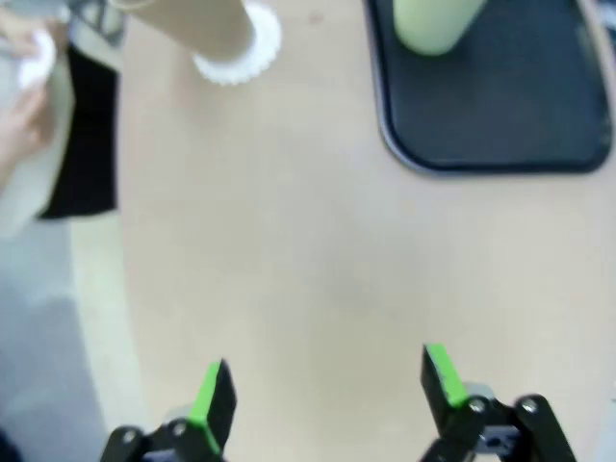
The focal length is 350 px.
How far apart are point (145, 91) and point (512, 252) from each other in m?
0.429

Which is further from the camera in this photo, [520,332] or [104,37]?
[104,37]

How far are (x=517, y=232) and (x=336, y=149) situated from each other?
0.635 feet

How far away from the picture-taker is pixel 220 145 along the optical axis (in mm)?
340

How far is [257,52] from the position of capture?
32.8 cm

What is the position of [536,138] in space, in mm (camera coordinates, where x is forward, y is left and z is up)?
(285, -227, 98)

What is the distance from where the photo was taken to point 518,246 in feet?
0.980

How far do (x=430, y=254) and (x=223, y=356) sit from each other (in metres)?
0.237

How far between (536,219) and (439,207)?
0.104 meters

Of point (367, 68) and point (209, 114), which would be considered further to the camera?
point (209, 114)

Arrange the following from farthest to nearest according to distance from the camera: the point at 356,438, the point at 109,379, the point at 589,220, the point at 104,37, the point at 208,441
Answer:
the point at 109,379 → the point at 104,37 → the point at 356,438 → the point at 589,220 → the point at 208,441

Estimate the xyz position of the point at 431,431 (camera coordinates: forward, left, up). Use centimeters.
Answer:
(32.5, -13.6, -21.2)

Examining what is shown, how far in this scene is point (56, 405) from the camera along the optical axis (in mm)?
1526

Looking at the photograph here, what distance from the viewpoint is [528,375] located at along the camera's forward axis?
303 mm

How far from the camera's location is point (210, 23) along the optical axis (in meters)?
0.233

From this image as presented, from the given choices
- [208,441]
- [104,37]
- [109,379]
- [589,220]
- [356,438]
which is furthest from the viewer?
[109,379]

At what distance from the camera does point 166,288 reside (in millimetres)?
362

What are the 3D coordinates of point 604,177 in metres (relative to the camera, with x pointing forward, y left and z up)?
(0.274, -0.320, 0.064)

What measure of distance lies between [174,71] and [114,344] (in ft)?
4.912

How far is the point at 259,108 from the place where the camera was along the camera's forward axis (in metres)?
0.332

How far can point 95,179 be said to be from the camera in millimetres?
552

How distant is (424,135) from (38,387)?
235.4 cm

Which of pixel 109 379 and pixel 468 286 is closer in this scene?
pixel 468 286
